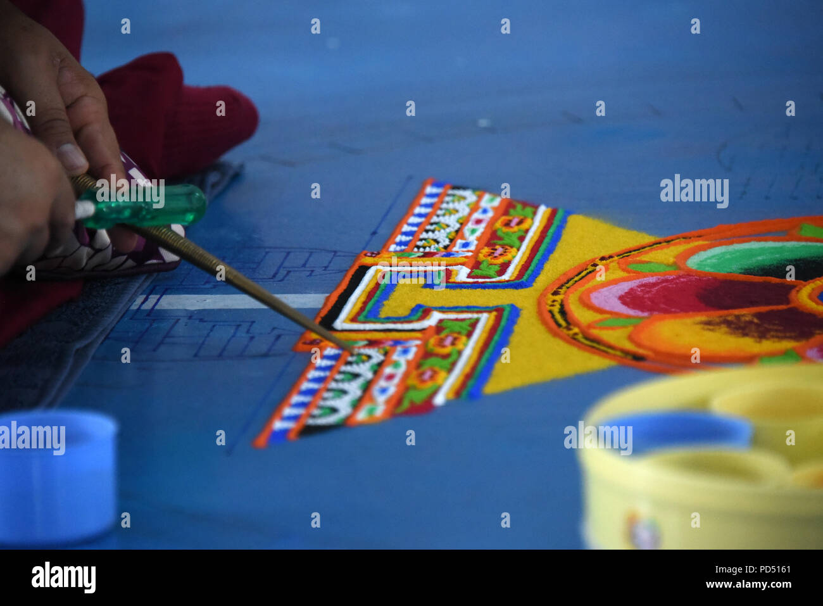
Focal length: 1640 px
(1) Which object lies further away from the lens, the blue plastic container at (683, 430) or the brass rod?
Solution: the brass rod
(2) How much distance separates the camera from the green translucent handle? (in centimeters)
Solution: about 97.2 centimetres
(3) Tell me how far into the scene point (392, 337) sits, measured from the camera. (in centimeters)
Solution: about 113.9 centimetres
(4) I need to know which of point (242, 408) and point (678, 278) is farther from the camera.
Solution: point (678, 278)
(5) Give the 3D distance separating point (201, 344) and point (242, 408). (in centimeters)
Solution: about 11.3 centimetres
